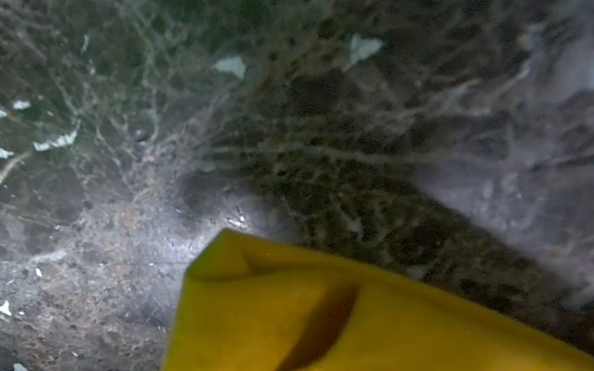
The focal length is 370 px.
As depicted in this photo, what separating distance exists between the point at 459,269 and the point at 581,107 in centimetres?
4.1

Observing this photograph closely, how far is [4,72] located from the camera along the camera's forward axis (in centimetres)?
9.5

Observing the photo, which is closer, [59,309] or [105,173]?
[105,173]

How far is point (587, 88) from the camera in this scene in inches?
3.60

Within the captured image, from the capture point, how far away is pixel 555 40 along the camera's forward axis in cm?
8.8

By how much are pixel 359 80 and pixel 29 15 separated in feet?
0.283

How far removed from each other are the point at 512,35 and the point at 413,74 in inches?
0.67

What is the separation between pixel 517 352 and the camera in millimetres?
105

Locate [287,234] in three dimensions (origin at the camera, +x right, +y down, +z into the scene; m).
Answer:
(-0.004, 0.014, 0.110)

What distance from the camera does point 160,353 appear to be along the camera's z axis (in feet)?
0.458

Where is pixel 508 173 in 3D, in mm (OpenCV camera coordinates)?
(45, -2, 99)

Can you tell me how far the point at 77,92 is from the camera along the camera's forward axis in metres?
0.097

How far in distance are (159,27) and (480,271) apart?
0.100 m

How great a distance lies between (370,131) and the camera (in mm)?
97

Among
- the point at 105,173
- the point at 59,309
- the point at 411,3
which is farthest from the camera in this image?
the point at 59,309

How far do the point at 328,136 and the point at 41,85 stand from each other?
0.082 m

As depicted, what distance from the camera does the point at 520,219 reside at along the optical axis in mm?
103

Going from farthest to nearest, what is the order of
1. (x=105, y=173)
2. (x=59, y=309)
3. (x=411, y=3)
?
(x=59, y=309) > (x=105, y=173) > (x=411, y=3)

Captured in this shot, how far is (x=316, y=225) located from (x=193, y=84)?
49 mm

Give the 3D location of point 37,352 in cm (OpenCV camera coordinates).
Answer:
(-12.5, 7.6, 15.0)

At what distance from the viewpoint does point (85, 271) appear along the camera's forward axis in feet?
0.410

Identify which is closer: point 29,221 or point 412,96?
point 412,96

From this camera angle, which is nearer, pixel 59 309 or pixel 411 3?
pixel 411 3
